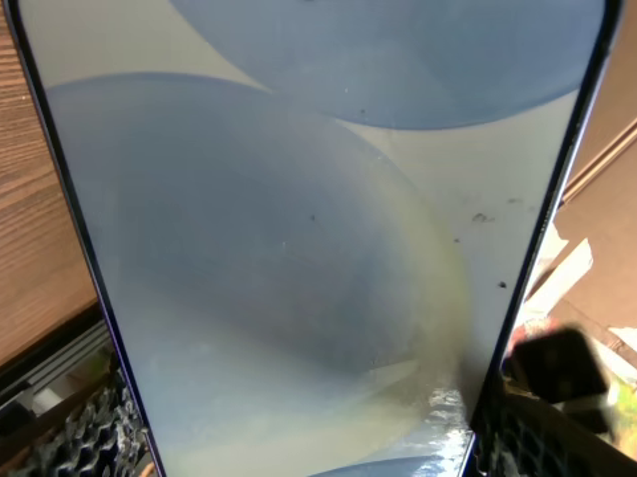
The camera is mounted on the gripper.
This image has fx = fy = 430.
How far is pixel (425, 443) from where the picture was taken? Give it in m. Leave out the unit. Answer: 0.094
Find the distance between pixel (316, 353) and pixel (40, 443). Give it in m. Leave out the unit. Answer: 0.044
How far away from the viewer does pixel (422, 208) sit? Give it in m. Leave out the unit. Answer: 0.065
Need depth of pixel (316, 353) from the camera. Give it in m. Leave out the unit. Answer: 0.079
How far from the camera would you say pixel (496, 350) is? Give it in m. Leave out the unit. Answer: 0.080
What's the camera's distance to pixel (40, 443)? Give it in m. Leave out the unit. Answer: 0.060
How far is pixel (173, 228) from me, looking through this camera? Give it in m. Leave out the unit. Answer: 0.067
